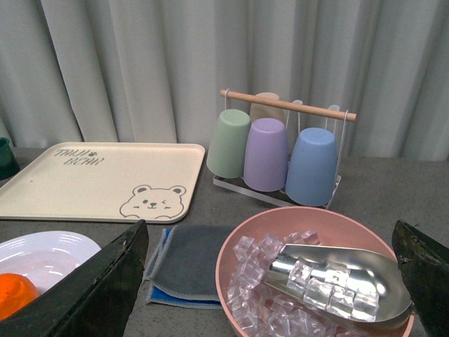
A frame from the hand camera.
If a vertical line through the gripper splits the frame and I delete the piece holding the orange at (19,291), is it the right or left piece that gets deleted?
Left
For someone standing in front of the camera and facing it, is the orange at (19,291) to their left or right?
Right
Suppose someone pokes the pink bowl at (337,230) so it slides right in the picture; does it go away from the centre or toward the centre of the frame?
Away from the centre
